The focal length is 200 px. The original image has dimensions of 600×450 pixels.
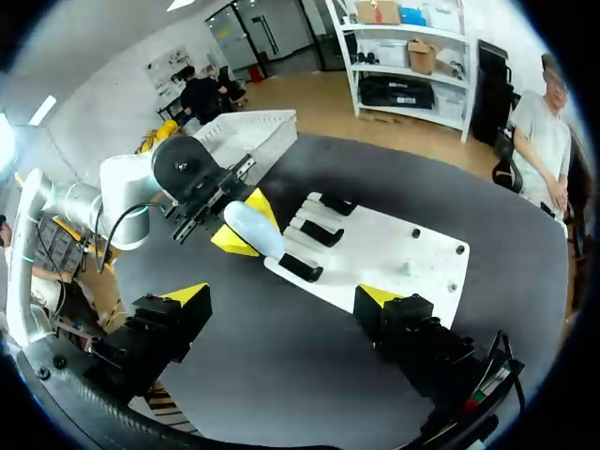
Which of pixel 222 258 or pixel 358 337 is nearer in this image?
pixel 358 337

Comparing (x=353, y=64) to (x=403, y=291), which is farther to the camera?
(x=353, y=64)

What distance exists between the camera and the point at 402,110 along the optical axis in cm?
144.2

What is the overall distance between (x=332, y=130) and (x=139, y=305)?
195.7 cm

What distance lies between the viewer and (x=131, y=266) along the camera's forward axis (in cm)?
42.9

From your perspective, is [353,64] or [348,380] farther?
[353,64]

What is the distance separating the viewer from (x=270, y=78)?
12.077 feet

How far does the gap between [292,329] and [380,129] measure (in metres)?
1.836

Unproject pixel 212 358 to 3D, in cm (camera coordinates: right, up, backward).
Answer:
(-12.3, -22.6, -24.3)

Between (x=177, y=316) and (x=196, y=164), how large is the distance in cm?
18.4

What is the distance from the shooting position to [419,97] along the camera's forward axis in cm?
127.1

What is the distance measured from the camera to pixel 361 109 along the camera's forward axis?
178.7cm

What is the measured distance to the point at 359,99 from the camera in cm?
167.6

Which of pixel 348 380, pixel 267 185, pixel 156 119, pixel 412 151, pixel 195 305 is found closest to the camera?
pixel 195 305

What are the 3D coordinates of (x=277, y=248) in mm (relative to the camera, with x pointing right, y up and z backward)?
(-9, -24, -158)

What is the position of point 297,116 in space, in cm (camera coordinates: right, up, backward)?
(9.9, 118.5, -209.5)

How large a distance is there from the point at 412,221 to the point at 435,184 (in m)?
0.104

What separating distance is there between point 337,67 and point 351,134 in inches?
90.06

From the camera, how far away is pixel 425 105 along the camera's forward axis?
4.246 ft

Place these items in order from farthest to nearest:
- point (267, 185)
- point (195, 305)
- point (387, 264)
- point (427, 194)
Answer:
point (267, 185), point (427, 194), point (387, 264), point (195, 305)

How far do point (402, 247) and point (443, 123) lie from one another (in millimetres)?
1864

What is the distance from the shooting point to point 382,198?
12.44 inches

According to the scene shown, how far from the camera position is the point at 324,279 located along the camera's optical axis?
0.266m
